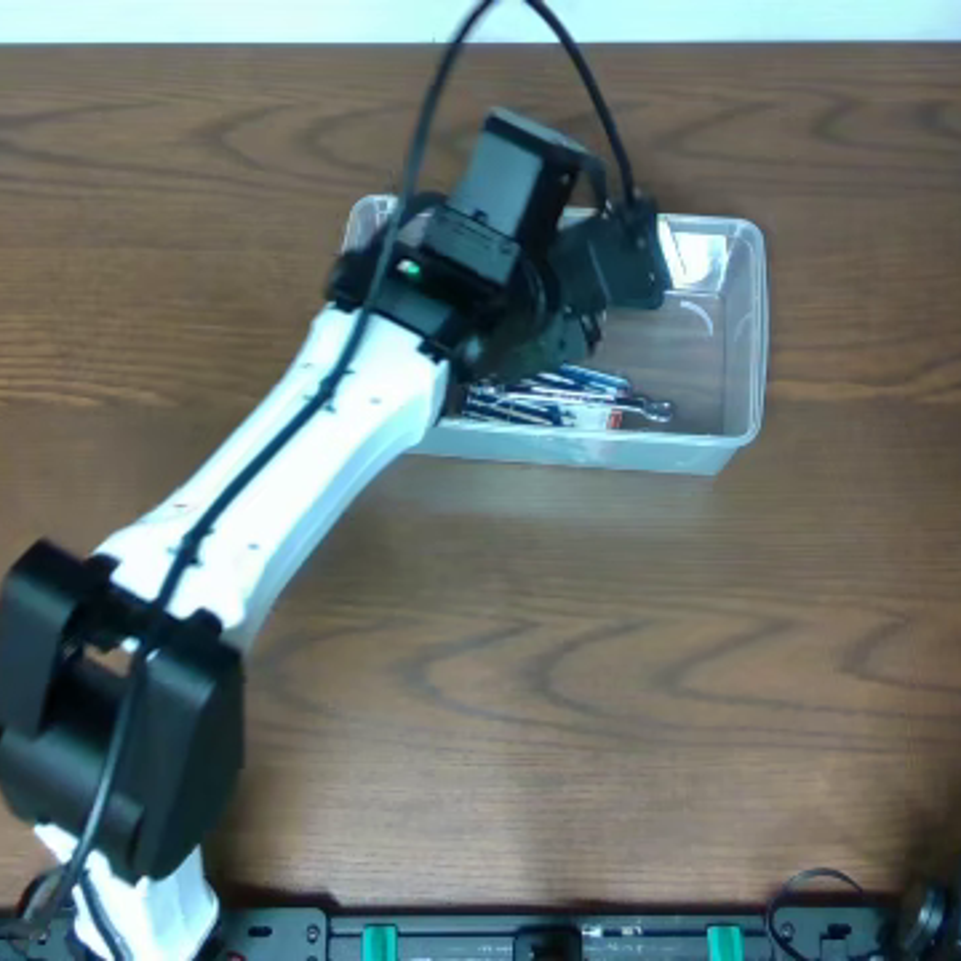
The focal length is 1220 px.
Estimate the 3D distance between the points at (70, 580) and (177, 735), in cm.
7.0
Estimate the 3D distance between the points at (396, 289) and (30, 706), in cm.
24.2
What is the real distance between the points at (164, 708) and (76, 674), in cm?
7.8
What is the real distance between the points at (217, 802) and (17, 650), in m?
0.110
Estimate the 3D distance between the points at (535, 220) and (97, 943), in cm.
43.6
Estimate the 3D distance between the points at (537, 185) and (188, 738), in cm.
32.3
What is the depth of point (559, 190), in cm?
62.1
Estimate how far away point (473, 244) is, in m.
0.612
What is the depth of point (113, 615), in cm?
47.2
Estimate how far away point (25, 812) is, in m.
0.504
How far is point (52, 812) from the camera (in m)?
0.477
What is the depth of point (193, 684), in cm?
43.0
